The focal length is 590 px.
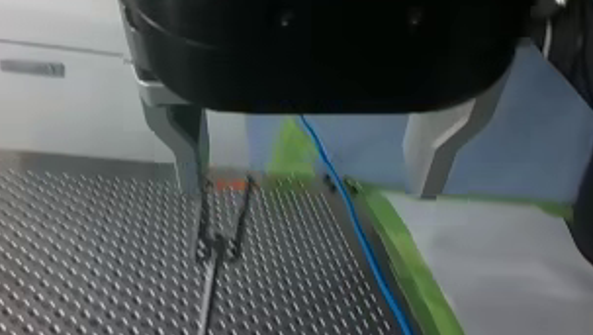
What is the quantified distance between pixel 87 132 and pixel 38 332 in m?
0.82

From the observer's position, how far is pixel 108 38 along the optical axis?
123.3cm

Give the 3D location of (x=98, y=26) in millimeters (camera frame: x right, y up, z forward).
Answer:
(-440, 314, 1304)

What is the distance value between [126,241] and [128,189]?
12.1 centimetres

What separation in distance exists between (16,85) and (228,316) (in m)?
0.85

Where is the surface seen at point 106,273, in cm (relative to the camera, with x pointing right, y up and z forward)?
(-17.5, -9.7, 53.9)

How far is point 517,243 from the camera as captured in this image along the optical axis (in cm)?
76.2

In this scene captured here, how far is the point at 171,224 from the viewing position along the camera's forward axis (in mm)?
644

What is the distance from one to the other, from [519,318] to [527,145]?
1.662 ft

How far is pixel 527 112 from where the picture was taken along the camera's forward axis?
3.654 feet

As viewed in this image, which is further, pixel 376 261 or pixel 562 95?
pixel 562 95

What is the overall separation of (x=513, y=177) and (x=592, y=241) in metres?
0.20

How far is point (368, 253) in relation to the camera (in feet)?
2.15

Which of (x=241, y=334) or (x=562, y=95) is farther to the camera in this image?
(x=562, y=95)

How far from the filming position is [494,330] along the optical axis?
57.2 cm

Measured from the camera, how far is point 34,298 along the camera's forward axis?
0.49 metres

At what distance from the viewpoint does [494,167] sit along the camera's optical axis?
0.99m

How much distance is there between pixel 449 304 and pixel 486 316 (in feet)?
0.12

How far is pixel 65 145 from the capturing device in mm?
1212

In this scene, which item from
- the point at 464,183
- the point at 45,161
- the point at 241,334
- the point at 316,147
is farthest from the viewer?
the point at 464,183

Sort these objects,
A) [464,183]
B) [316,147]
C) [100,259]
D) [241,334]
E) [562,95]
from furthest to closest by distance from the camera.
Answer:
[562,95] → [464,183] → [316,147] → [100,259] → [241,334]

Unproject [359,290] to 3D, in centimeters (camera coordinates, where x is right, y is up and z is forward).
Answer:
(6.1, -12.1, 59.0)

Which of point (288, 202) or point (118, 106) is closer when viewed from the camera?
point (288, 202)
